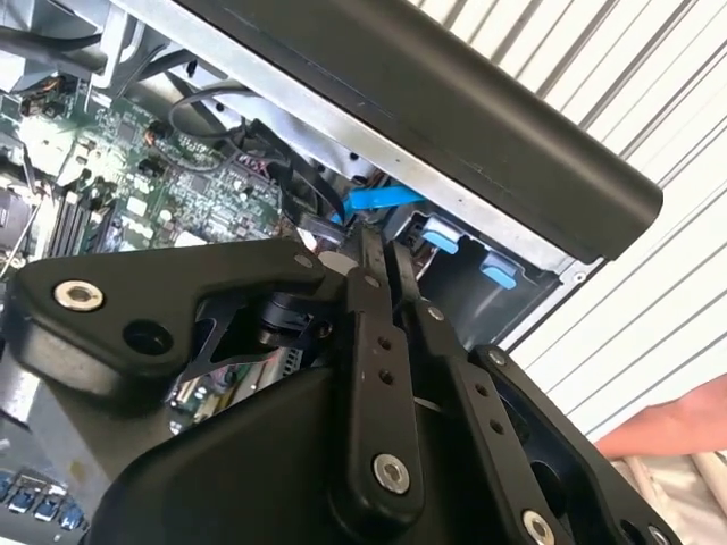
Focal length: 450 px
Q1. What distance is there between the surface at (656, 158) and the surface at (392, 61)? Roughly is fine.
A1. around 26 cm

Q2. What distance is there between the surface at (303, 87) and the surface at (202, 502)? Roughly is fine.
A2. around 13 cm

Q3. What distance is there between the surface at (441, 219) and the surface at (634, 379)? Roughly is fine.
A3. around 35 cm

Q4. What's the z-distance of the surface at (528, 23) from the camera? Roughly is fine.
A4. around 28 cm

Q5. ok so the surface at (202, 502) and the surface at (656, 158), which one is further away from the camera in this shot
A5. the surface at (656, 158)

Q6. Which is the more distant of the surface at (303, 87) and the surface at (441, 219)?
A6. the surface at (441, 219)

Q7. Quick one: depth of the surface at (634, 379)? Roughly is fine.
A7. around 42 cm

